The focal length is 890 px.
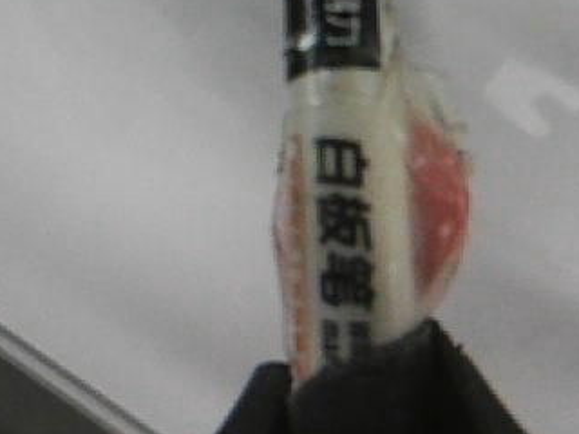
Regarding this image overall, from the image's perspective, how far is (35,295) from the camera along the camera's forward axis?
30.9 cm

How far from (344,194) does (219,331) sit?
160 millimetres

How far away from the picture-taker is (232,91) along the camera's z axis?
196 millimetres

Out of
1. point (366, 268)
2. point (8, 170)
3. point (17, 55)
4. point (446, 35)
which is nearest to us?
point (366, 268)

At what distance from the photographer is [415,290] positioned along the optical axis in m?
0.11

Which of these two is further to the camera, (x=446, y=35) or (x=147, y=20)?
(x=147, y=20)

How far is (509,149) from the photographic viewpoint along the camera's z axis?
6.46 inches

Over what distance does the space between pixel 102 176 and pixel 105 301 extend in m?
0.06

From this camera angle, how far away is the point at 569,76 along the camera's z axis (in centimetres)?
14.8

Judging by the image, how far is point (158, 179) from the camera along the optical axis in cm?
23.2

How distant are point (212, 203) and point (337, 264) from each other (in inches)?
4.73

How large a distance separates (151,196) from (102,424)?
13.2cm

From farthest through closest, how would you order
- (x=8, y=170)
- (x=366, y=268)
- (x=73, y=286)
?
(x=73, y=286), (x=8, y=170), (x=366, y=268)

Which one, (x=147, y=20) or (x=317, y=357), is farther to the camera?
(x=147, y=20)

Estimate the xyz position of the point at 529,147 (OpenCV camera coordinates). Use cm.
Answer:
(4.4, -1.3, 16.1)

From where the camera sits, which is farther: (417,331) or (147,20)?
(147,20)

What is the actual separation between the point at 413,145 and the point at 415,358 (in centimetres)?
3.0

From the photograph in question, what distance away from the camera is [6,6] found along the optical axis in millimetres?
219

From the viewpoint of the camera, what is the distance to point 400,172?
0.11 metres

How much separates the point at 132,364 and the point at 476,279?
150 millimetres

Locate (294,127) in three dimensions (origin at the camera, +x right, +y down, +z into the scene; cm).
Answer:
(0.1, -1.1, 11.1)

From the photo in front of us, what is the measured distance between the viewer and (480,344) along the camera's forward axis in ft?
0.67

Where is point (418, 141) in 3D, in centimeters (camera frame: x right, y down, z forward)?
(1.8, -1.0, 12.0)
